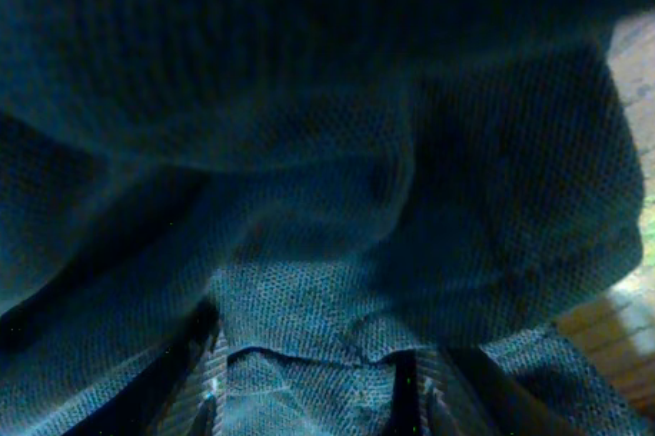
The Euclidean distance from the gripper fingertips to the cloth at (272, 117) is 0.054m.
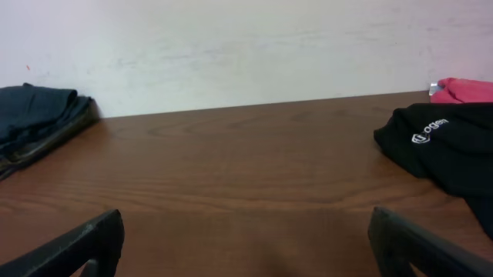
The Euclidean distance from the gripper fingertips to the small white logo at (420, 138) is 0.346m.
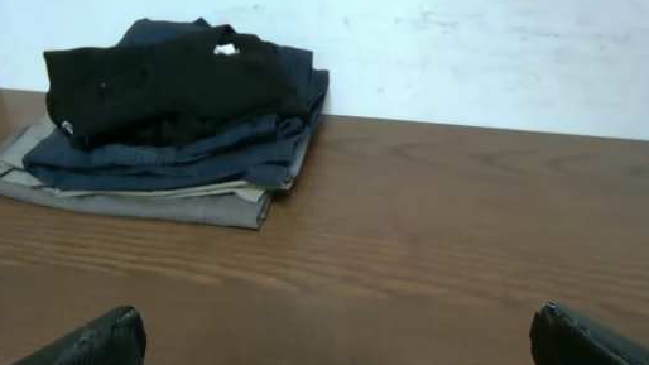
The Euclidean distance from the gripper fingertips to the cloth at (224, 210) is 0.288m.
